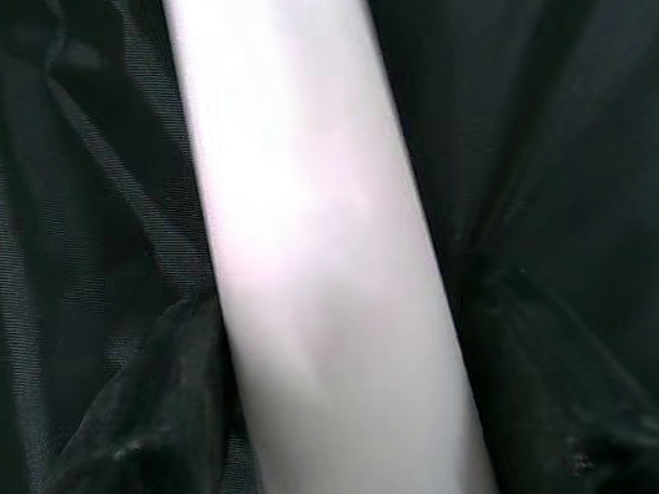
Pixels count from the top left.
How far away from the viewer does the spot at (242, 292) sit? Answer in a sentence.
Measured from the camera, the spot at (242, 292) is 75 millimeters away.
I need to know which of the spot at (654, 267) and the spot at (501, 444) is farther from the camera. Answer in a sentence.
Of the spot at (654, 267) and the spot at (501, 444), the one farther from the camera is the spot at (654, 267).
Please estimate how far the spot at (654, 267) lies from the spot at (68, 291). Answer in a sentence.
A straight line from the spot at (654, 267) to the spot at (68, 291) would be 111 millimeters long.
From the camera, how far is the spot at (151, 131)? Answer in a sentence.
From the lens, the spot at (151, 131) is about 99 millimeters away.
